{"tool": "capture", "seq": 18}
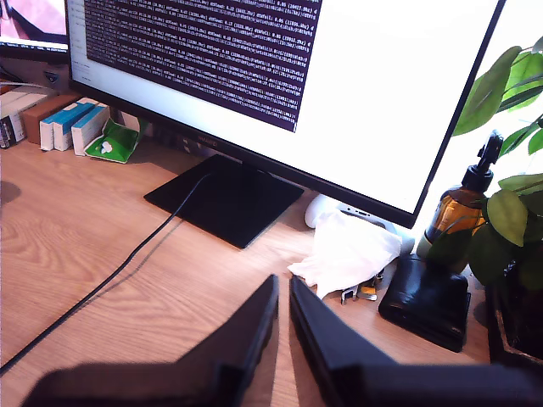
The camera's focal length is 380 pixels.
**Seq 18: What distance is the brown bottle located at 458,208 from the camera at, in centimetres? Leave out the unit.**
47.9

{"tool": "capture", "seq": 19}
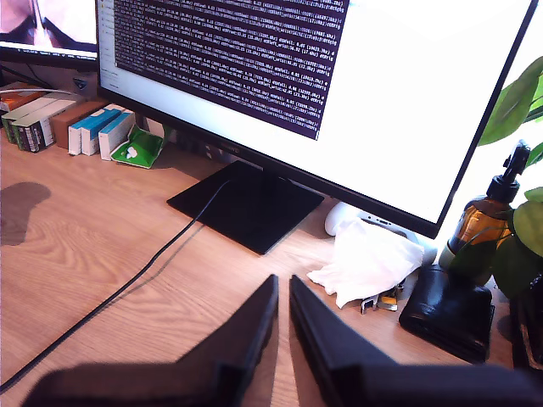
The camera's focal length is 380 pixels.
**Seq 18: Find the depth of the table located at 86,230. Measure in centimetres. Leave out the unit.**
51.9

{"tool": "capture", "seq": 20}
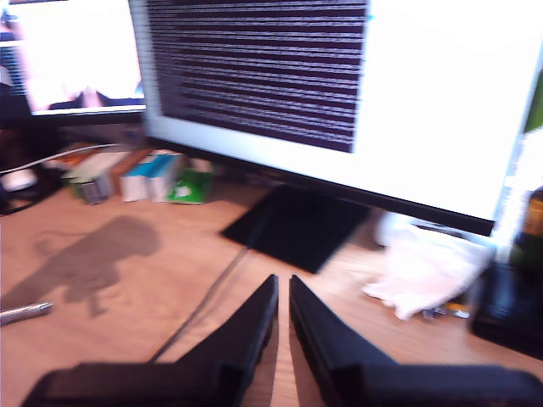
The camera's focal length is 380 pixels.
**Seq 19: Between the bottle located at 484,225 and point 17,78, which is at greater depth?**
point 17,78

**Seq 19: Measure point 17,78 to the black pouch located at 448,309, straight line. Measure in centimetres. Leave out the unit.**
93.4

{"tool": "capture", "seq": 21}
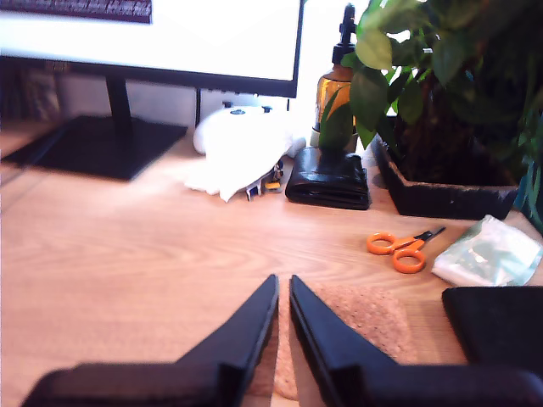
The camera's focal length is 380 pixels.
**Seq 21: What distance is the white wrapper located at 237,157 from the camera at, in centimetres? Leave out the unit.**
45.7

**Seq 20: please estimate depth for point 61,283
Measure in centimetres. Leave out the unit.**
55.2

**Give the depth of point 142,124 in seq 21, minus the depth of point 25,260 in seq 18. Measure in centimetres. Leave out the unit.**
15.2

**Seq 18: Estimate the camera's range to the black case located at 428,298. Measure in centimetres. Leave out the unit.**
45.7

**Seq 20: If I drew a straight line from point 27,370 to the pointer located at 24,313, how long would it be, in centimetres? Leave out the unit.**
9.0

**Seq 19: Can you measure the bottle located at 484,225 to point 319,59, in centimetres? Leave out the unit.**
27.8

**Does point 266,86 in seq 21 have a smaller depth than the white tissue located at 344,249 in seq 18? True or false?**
true

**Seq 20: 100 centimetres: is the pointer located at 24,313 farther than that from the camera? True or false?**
false

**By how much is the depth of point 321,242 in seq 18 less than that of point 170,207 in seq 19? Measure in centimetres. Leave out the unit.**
9.4

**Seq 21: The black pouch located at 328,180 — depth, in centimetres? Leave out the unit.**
43.9

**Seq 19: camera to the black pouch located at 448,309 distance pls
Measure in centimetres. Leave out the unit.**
45.0

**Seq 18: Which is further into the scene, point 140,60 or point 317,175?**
point 140,60

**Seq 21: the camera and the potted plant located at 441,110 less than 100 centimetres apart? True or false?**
true

